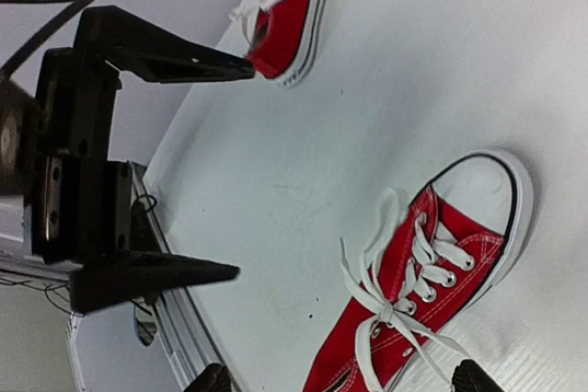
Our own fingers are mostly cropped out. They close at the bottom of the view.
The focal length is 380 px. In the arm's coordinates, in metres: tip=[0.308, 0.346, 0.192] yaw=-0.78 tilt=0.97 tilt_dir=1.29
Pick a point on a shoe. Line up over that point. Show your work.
Shoe: at (436, 254)
Where the gripper would land: (500, 335)
Offset right in the picture ~ -0.029 m
Offset up in the picture ~ 0.058 m
Picture right, in the arm's axes = (cos(yaw), sin(yaw)) = (cos(-0.78), sin(-0.78)) = (0.711, -0.703)
Picture up, in the arm's axes = (-sin(yaw), cos(yaw)) = (0.703, 0.711)
Move = offset right * picture right + offset up * picture up = -0.029 * (0.711, -0.703) + 0.058 * (0.703, 0.711) = (0.020, 0.062) m
Goal = tip + move = (0.308, 0.346) + (0.020, 0.062) = (0.328, 0.408) m
Distance to move = sqrt(0.020**2 + 0.062**2) = 0.065 m
Lined up before moving (within 0.02 m)? 0.065 >= 0.02, so no
